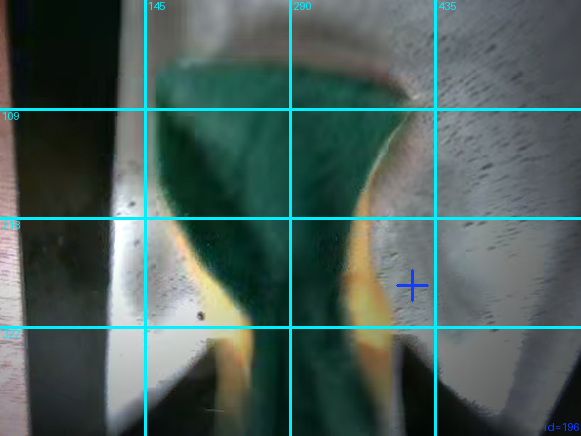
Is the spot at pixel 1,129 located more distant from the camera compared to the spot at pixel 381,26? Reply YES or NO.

YES

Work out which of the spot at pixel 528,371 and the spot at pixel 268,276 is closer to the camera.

The spot at pixel 268,276 is nearer the lens.

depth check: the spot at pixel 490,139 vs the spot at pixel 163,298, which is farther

My answer is the spot at pixel 163,298.

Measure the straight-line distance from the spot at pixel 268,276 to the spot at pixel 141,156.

That's roughly 5.9cm.

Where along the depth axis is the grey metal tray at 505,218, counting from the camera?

That's 13.1cm.

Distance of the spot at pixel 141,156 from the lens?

Depth: 13.4cm.

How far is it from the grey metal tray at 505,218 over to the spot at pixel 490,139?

Roughly 2.8cm.

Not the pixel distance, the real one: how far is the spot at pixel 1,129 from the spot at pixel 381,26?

Around 13.3cm.

